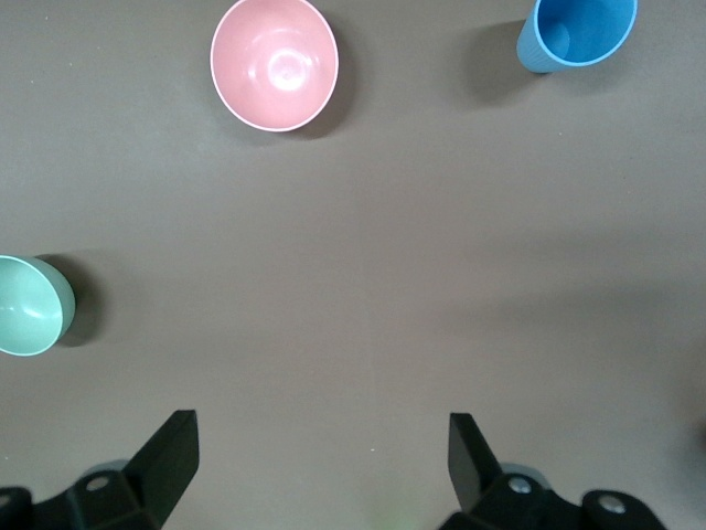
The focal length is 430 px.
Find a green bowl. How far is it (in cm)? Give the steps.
Pixel: (38, 303)
Edges: (37, 260), (37, 353)
Span in pixels = 353 − 260 = 93 px
Real span ≈ 12.4 cm
Depth = focal length × real span / span in pixels = 430 × 12.4 / 93 = 57.3 cm
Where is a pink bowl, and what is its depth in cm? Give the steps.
Pixel: (273, 46)
Edges: (211, 65), (338, 65)
Span in pixels = 338 − 211 = 127 px
Real span ≈ 13.3 cm
Depth = focal length × real span / span in pixels = 430 × 13.3 / 127 = 45.0 cm
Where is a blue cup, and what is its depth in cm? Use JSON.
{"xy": [567, 33], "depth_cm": 45.0}
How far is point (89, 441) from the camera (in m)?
0.641
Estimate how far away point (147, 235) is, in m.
0.553
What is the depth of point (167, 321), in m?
0.580
